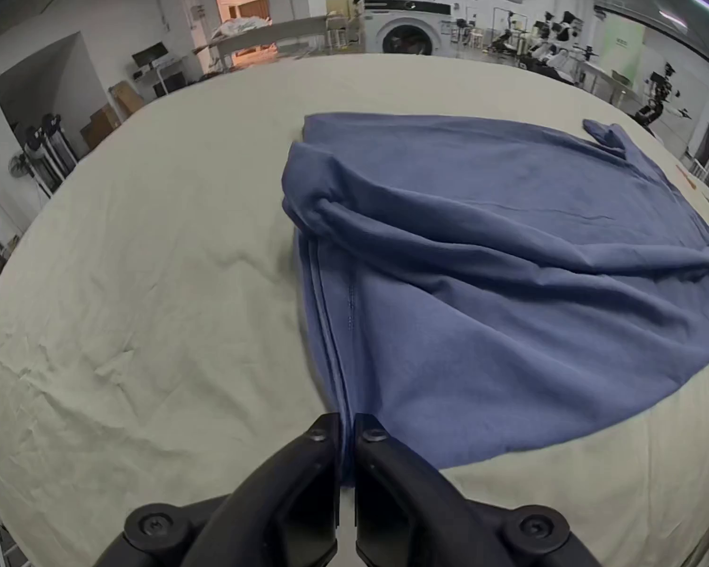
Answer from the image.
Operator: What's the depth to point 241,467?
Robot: 4.2 inches
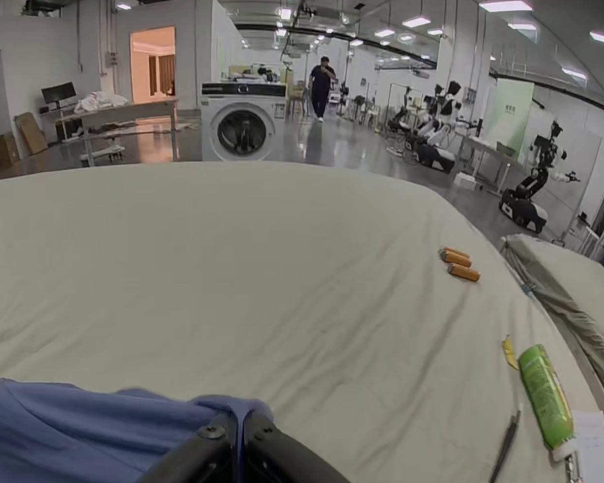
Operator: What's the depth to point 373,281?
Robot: 17.7 inches
